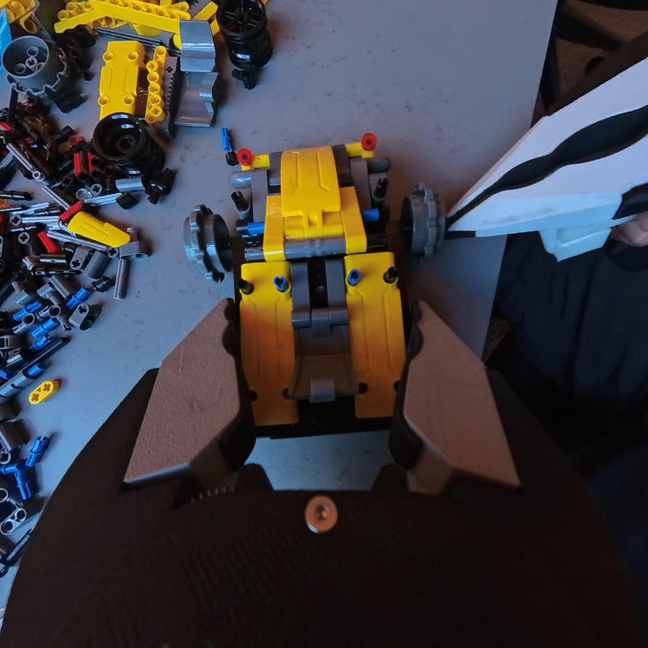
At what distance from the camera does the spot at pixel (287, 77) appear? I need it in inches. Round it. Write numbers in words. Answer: Seven inches
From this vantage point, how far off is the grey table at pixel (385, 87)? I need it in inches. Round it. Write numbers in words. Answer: Seven inches
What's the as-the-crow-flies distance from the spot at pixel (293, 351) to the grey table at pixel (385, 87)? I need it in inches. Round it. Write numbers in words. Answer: Seven inches
